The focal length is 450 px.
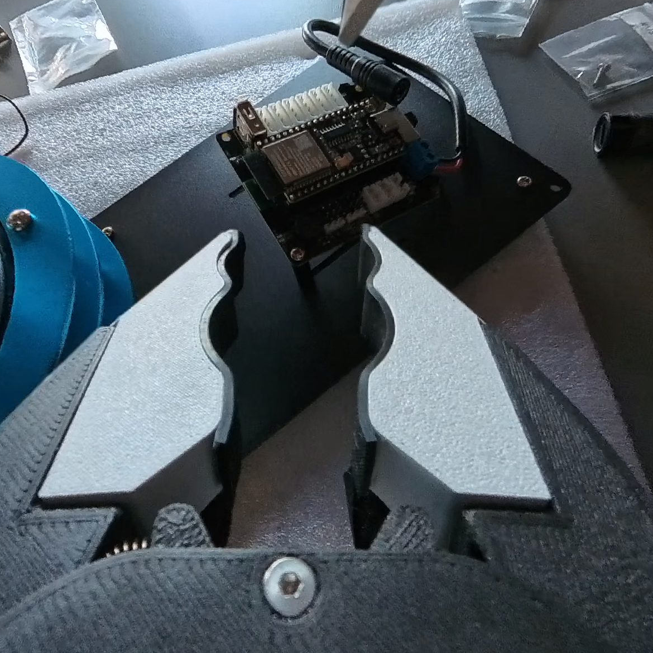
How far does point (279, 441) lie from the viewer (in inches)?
6.28

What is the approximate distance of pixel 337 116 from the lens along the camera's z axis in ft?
0.513

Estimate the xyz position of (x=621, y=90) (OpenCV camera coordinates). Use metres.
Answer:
(0.127, -0.104, 0.190)

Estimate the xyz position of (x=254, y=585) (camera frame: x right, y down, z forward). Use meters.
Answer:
(-0.008, 0.028, 0.054)

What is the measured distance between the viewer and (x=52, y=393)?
0.257ft

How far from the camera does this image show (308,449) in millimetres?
158

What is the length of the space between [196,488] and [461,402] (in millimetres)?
46

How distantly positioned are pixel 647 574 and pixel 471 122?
17.0 cm

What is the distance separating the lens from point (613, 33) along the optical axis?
0.197 meters

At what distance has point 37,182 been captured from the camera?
0.375 feet

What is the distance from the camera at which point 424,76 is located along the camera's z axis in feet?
0.640

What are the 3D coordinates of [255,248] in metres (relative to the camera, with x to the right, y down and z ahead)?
(-0.030, -0.033, 0.179)

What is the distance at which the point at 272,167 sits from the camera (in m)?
0.145

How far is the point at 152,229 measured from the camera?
19.0 centimetres
